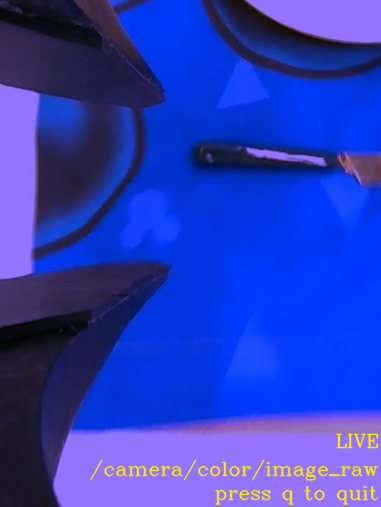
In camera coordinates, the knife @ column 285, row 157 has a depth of 268mm.
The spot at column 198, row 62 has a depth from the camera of 287mm.
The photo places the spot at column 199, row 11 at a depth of 289mm.
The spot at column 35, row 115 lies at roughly 306mm from the camera.
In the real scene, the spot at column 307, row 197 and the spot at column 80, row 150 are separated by 136mm, point to point.
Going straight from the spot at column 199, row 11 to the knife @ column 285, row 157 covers 107mm.
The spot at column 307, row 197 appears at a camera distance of 268mm.
